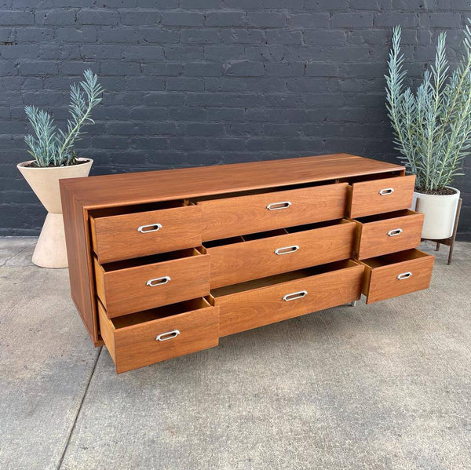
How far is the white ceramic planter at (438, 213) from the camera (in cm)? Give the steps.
Endpoints: (447, 188), (447, 238)
True span ≈ 27.5 cm
Apparent span = 238 − 188 = 50 px
Focal length ≈ 470 px
Distance from the camera = focal length × true span ÷ apparent span = 470 × 27.5 ÷ 50 = 258.5 cm
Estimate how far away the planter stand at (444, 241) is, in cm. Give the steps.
Endpoints: (461, 198), (421, 240)
True span ≈ 32.1 cm
Apparent span = √((461 − 421)² + (240 − 198)²) = 58 px
Distance from the camera = focal length × true span ÷ apparent span = 470 × 32.1 ÷ 58 = 260.1 cm
